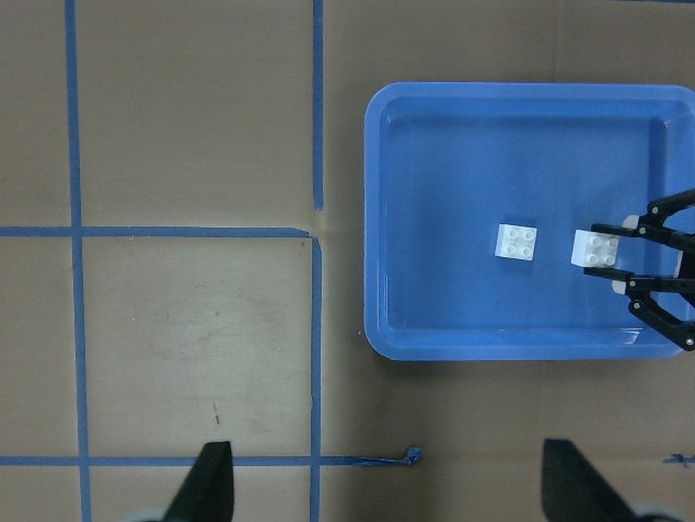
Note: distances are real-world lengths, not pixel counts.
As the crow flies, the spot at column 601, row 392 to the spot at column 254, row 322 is 37.4 centimeters.
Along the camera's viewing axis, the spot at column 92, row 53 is 50.1 centimeters out.
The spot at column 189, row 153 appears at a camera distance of 51.1 centimeters.
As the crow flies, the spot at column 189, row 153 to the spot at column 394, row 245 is 22.6 centimeters.
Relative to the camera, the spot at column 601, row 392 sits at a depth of 53.7 centimeters.
